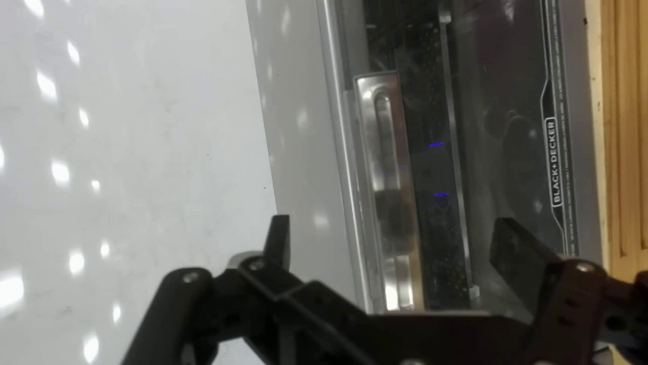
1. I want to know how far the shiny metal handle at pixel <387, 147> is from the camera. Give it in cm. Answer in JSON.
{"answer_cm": 22.8}
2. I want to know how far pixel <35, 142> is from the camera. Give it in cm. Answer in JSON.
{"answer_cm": 60.9}
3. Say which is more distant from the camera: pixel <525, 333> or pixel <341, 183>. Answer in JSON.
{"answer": "pixel <341, 183>"}
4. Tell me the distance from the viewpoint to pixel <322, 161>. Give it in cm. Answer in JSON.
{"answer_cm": 26.9}
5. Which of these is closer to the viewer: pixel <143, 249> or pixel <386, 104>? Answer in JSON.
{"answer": "pixel <386, 104>"}
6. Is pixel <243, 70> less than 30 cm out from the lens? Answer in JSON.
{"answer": false}
